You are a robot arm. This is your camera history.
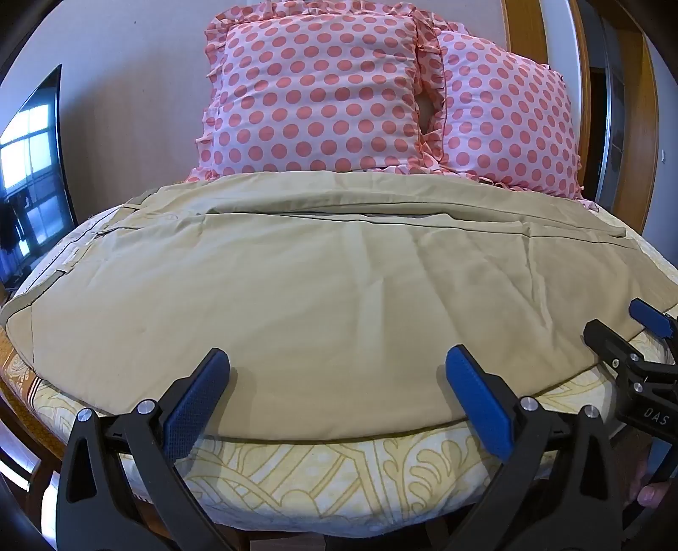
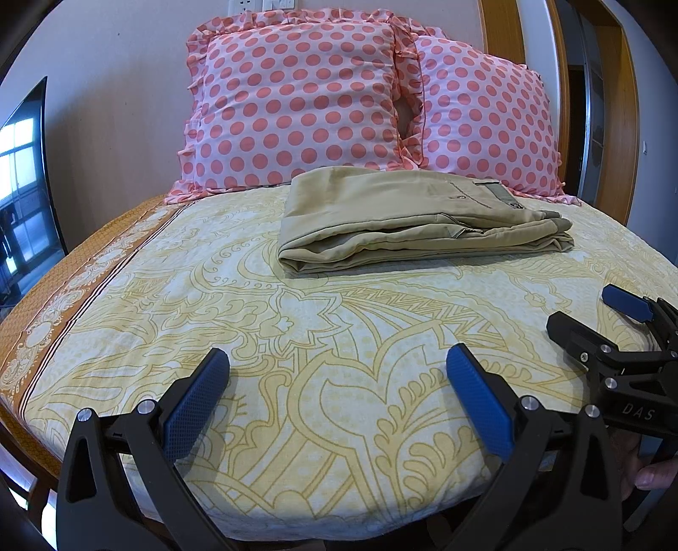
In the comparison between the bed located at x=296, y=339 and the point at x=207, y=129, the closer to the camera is the bed located at x=296, y=339.
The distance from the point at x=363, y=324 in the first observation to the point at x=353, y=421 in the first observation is 2 inches.
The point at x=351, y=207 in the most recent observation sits 10 inches from the camera.
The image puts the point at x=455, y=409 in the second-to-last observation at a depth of 4 inches.
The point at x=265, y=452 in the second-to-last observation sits 3 inches from the camera.
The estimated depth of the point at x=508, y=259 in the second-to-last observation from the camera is 8 inches.
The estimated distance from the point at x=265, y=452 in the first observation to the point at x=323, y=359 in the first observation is 2 inches.
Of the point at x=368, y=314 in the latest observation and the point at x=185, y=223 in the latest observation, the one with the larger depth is the point at x=185, y=223 in the latest observation.
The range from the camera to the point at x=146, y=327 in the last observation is 5 inches.
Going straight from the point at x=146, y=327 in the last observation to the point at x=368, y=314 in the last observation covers 6 inches.
